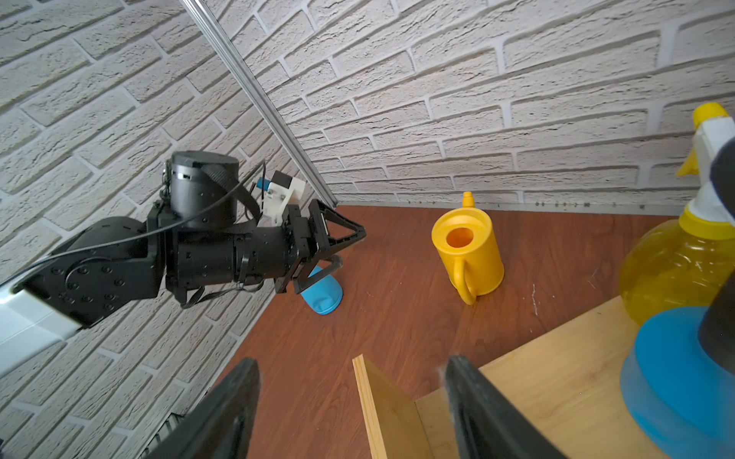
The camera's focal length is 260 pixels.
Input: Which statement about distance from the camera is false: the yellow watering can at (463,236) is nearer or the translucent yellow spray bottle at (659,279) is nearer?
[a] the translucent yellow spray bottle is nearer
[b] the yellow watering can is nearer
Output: b
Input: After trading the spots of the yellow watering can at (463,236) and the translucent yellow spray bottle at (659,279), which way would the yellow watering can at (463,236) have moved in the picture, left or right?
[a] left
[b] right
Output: b
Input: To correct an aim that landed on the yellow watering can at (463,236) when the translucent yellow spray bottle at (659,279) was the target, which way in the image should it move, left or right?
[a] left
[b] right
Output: b
